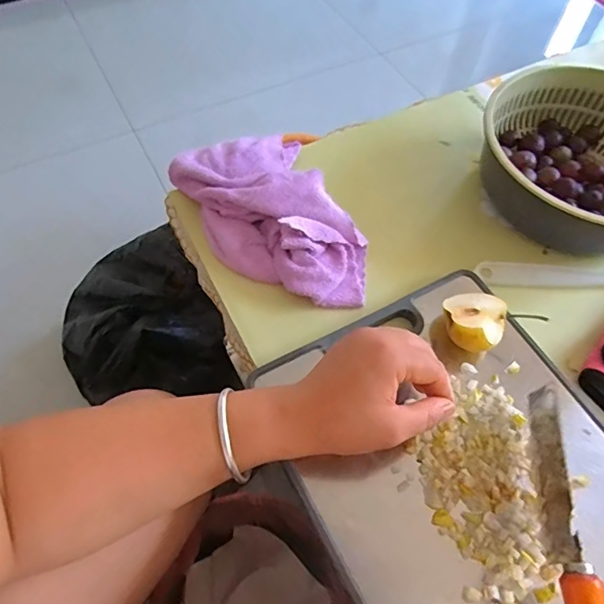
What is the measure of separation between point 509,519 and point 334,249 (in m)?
0.265

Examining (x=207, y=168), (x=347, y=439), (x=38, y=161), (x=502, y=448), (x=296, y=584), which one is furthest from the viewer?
(x=38, y=161)

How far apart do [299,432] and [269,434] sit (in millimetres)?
20

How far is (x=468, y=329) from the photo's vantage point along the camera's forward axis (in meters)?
0.377

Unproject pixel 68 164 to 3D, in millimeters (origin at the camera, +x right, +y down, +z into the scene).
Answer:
(-600, -352, 1212)

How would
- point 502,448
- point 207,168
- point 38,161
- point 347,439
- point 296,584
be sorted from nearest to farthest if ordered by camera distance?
1. point 347,439
2. point 502,448
3. point 207,168
4. point 296,584
5. point 38,161

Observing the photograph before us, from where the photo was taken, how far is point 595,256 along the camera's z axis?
48.2 cm

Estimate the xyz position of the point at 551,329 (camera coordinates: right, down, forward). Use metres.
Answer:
(0.233, 0.025, 0.441)

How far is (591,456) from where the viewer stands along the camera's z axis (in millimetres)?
464

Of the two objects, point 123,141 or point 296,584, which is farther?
point 123,141

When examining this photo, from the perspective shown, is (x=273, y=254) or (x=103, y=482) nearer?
(x=103, y=482)

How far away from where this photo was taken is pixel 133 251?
85.0 centimetres

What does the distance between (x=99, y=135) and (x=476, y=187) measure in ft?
3.437

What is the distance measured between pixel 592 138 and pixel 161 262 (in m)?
0.625

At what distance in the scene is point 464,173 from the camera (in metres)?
0.548

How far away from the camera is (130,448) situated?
30.8 centimetres

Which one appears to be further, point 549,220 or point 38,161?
point 38,161

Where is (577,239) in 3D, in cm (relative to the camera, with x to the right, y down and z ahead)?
(27.4, -6.2, 47.1)

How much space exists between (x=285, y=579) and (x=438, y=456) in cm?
34.2

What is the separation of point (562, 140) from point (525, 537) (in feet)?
1.412

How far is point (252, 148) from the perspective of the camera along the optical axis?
526 mm

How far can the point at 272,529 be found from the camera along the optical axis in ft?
2.016

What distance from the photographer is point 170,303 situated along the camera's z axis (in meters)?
0.774
